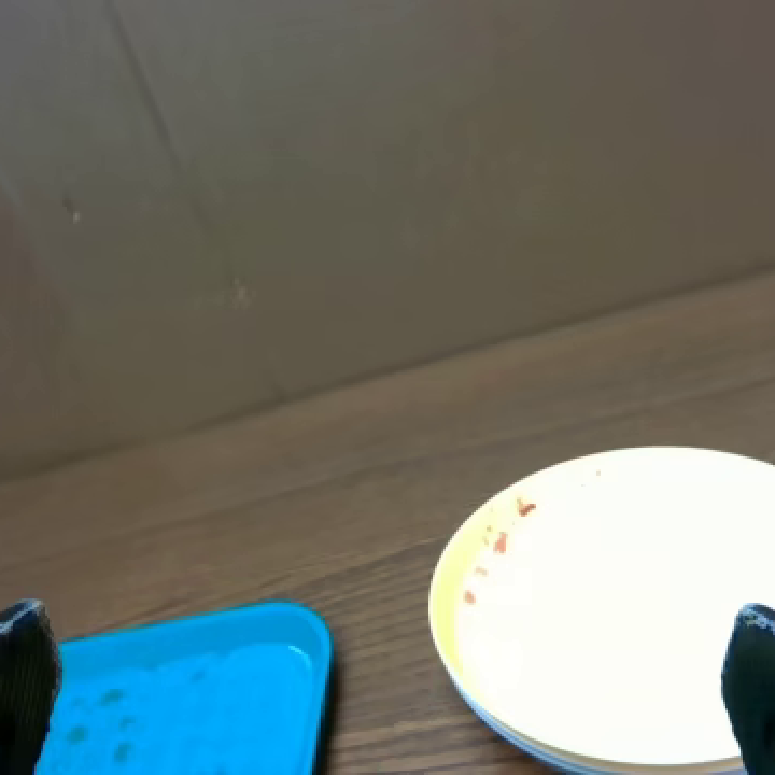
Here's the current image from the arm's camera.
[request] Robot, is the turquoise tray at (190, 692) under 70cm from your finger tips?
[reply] Yes
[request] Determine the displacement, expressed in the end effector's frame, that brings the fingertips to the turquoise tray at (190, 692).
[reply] 10.2cm left / 22.1cm down / 18.7cm forward
